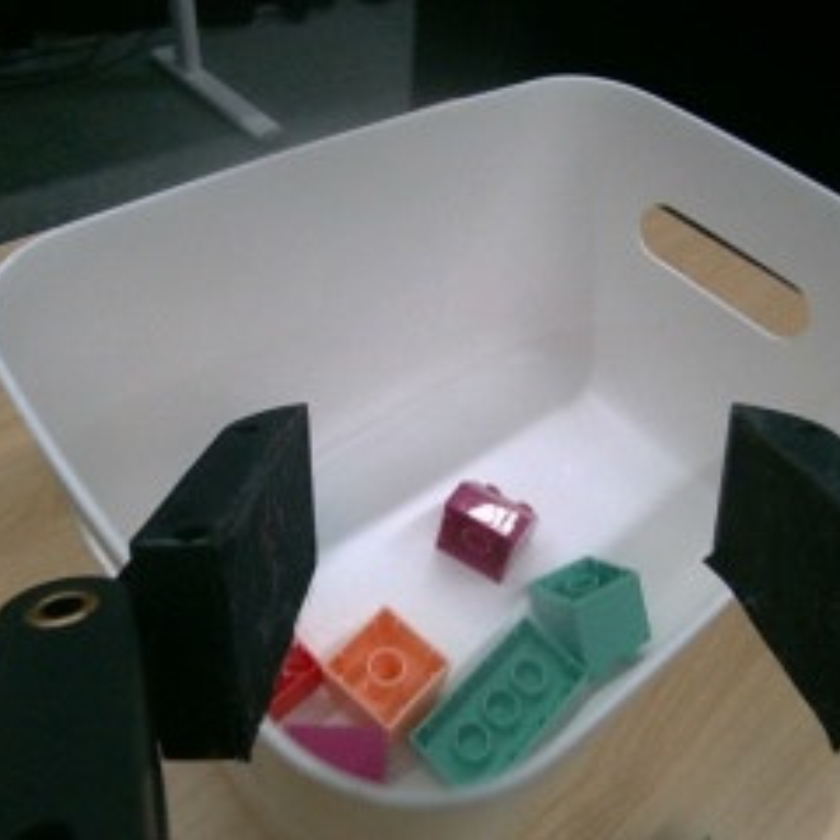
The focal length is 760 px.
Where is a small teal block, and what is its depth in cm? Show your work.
Position in the image: (593, 603)
Edge pixels: (563, 643), (630, 571)
Span in the image = sqrt((630 - 563)^2 + (643 - 571)^2) = 98 px
Actual span: about 3.6 cm
Depth = focal length * actual span / span in the image = 760 * 3.6 / 98 = 27.9 cm
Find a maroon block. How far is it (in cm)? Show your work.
Position in the image: (484, 523)
Edge pixels: (445, 504), (516, 548)
Span in the image = sqrt((516 - 445)^2 + (548 - 504)^2) = 84 px
Actual span: about 3.3 cm
Depth = focal length * actual span / span in the image = 760 * 3.3 / 84 = 29.9 cm
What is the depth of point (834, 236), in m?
0.273
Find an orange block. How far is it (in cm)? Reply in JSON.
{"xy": [386, 666], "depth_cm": 26.2}
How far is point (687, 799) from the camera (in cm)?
27.1
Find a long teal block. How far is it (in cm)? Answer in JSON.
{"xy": [498, 705], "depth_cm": 26.9}
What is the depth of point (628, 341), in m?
0.364
